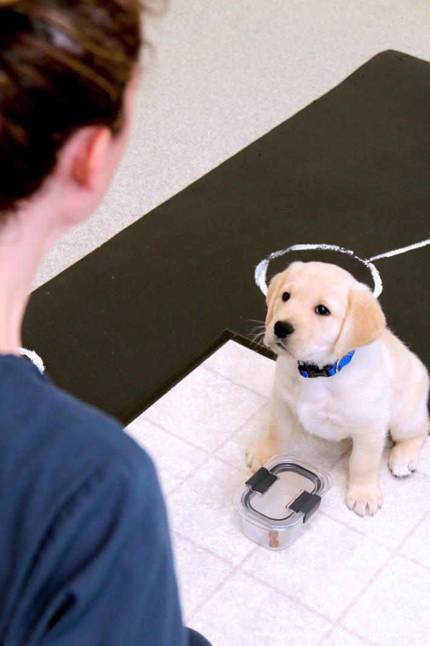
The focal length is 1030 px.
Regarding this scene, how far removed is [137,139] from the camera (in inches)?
98.2

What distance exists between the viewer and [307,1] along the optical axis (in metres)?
3.13

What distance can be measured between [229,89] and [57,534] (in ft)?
7.39

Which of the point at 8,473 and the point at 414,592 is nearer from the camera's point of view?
the point at 8,473

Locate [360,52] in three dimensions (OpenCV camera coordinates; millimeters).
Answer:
(403, -746, 2859)

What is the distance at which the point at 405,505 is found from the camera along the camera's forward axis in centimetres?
157

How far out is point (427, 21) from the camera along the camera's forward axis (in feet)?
9.88

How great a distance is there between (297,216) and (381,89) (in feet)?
2.17

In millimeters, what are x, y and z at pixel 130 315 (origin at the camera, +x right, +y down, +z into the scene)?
(-156, -14, 1935)

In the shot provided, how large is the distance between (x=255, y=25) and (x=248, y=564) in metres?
1.95

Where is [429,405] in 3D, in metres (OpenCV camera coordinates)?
(0.37, 0.14, 1.76)

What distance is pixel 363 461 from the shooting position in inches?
60.3

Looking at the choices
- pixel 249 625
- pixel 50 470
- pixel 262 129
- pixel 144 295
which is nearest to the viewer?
pixel 50 470

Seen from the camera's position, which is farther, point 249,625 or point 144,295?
point 144,295

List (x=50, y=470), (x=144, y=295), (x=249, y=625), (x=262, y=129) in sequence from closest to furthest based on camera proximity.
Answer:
1. (x=50, y=470)
2. (x=249, y=625)
3. (x=144, y=295)
4. (x=262, y=129)

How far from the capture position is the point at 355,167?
92.5 inches

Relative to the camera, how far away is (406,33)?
2948mm

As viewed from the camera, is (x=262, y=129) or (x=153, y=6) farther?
(x=262, y=129)

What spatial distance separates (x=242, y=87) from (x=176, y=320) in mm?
1003

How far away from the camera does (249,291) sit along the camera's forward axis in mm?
1993

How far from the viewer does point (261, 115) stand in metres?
2.58

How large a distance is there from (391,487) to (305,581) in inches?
9.5

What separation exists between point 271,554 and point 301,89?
5.01 ft
